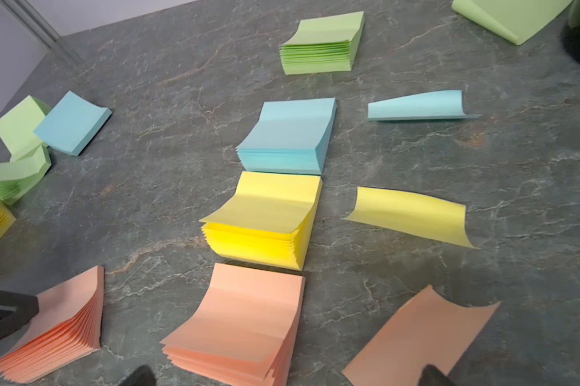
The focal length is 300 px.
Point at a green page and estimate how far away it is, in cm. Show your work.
Position in the image: (15, 125)
Opposite edges: (13, 107), (39, 145)
Apparent size = sqrt((39 - 13)^2 + (145 - 107)^2) = 46 px
Actual size ≈ 6.9 cm
Depth = focal length * actual size / apparent size = 300 * 6.9 / 46 = 45.0 cm
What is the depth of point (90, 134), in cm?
41.3
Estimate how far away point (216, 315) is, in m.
0.219
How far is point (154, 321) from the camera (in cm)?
25.3
